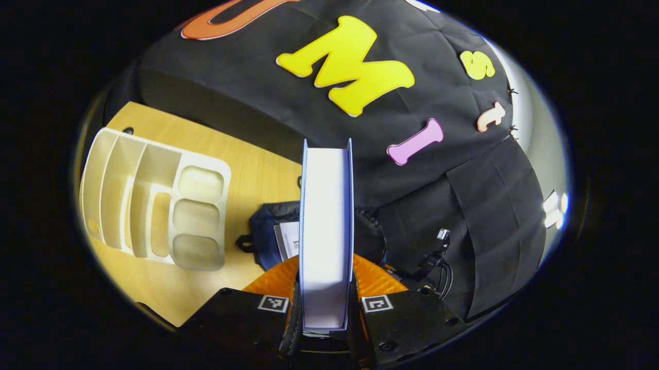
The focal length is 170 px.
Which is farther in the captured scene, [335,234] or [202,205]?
[202,205]

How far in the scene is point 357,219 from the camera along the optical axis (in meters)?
0.354

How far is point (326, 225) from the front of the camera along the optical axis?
0.111 m

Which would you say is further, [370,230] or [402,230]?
[402,230]

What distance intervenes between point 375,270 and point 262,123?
526mm

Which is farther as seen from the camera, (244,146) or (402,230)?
(402,230)

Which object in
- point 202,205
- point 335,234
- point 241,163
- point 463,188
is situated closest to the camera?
point 335,234

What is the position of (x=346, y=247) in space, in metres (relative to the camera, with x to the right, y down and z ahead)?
(0.012, 0.046, 0.107)

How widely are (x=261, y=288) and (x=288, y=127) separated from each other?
1.688 feet

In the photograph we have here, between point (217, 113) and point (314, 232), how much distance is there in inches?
20.49

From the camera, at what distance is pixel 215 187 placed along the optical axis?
9.69 inches

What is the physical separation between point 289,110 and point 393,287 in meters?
0.505

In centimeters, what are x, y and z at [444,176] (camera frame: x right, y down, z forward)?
(66.6, -8.1, 77.8)

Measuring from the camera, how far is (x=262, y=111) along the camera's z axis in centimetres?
41.2

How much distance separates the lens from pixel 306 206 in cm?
11.4

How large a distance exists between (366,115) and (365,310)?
55.1 centimetres

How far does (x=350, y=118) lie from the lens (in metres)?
0.488

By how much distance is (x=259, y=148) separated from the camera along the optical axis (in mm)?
590

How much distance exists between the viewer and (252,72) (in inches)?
10.99

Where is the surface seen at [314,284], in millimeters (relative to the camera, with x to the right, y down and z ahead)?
(-10, 78, 99)

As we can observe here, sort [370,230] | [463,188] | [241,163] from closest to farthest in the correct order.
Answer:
[370,230] → [241,163] → [463,188]

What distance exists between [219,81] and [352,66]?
0.353m

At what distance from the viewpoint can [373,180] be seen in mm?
747
